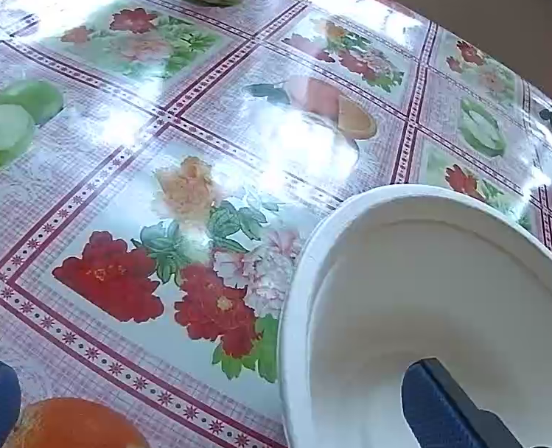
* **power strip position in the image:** no power strip in this image
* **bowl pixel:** (490,312)
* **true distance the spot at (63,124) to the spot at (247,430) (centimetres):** 16.1
